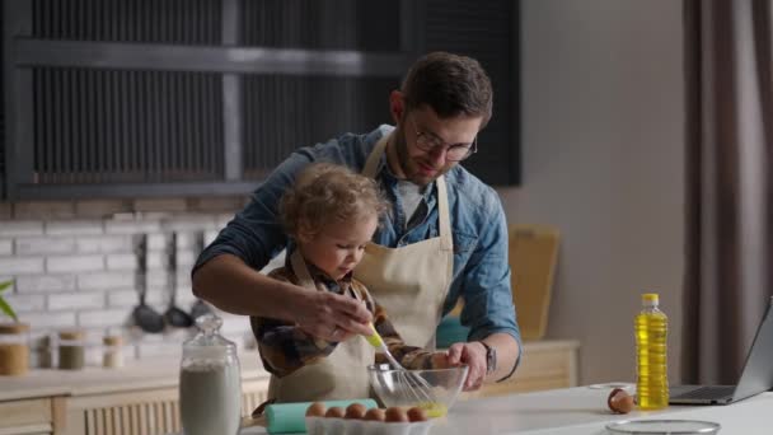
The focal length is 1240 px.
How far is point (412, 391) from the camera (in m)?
2.289
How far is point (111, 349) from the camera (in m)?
4.309
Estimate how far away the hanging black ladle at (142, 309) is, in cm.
457.4
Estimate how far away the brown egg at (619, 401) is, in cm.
249.6
